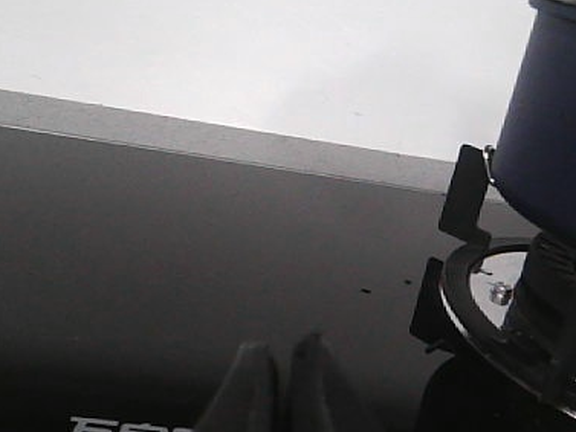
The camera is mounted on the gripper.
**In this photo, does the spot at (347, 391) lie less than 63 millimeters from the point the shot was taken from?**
no

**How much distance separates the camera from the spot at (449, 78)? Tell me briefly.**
Maybe 574 millimeters.

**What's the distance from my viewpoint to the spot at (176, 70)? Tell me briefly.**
About 548 millimeters from the camera.

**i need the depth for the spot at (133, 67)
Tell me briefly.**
The spot at (133, 67) sits about 544 millimeters away.

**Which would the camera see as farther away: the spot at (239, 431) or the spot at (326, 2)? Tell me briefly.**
That's the spot at (326, 2).

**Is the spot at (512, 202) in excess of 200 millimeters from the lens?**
yes

